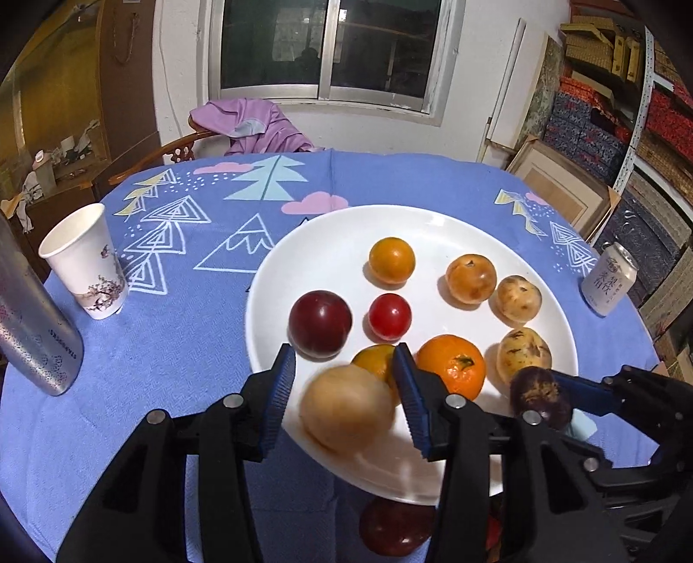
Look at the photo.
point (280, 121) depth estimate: 782 millimetres
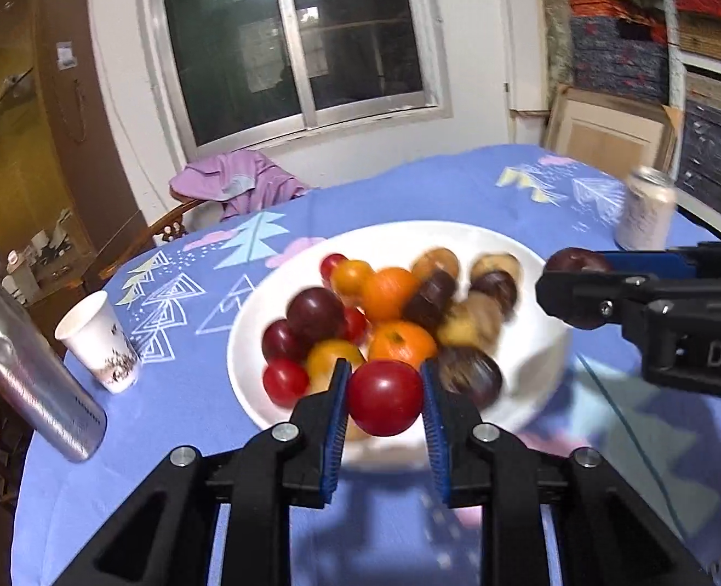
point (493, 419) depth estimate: 167 millimetres
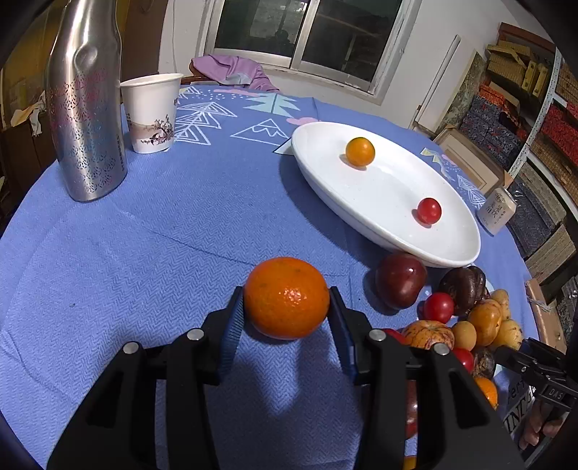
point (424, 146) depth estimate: 486 millimetres
